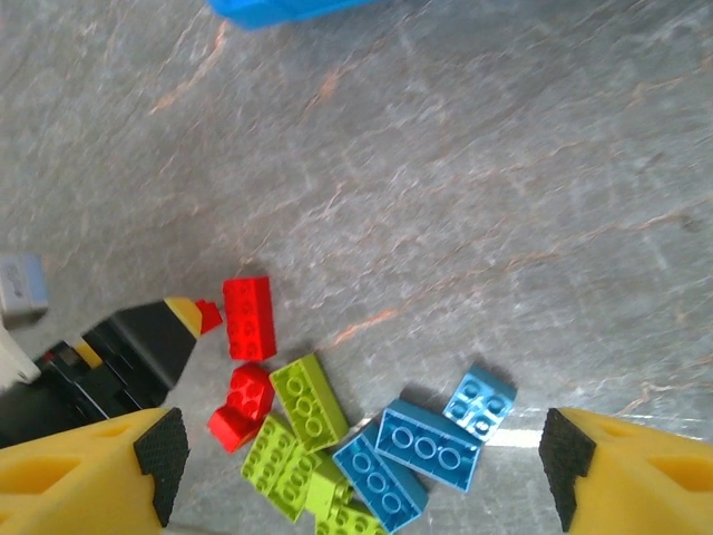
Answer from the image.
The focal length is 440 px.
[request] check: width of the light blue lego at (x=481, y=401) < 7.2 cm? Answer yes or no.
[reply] Yes.
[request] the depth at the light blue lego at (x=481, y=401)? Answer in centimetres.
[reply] Somewhere near 26 cm.
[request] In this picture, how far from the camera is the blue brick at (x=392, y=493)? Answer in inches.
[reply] It's about 11 in away.
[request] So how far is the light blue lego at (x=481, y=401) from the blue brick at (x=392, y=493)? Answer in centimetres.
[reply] The distance is about 9 cm.
